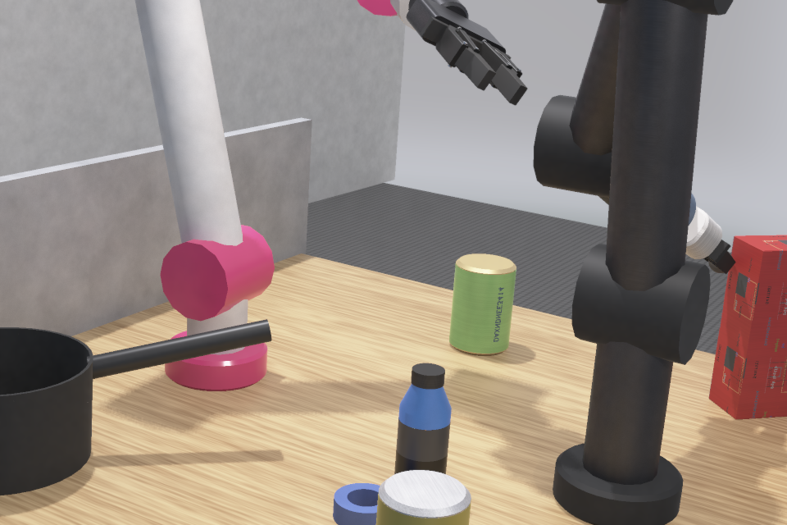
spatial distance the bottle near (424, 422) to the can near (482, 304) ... 38.1 cm
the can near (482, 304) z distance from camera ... 141.0 cm
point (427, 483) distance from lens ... 84.4 cm
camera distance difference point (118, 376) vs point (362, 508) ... 28.7 cm
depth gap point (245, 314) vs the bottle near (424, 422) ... 25.3 cm
